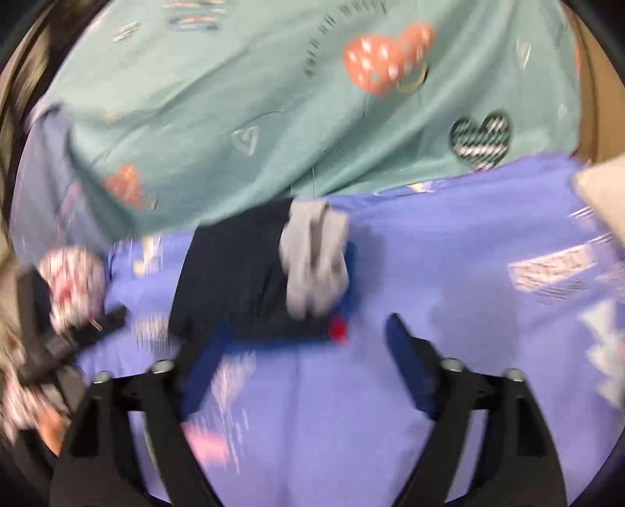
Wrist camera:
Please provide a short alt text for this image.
A black two-fingered gripper faces a bundle of dark and grey fabric lying on a purple printed cloth.
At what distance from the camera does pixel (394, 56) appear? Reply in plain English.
That's 9.8 inches.
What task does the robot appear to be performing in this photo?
Folding or handling clothing
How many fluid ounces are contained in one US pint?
One US pint contains 16 US fluid ounces.
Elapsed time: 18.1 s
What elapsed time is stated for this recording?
The stated elapsed time is 18.1 seconds.
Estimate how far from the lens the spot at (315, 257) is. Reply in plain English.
Approximately 8.4 inches.
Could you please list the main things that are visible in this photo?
The photo shows a bundle of dark and grey fabric, a purple printed cloth, a green cloth with heart patterns, black gripper fingers, and another dark mechanical device at the left.
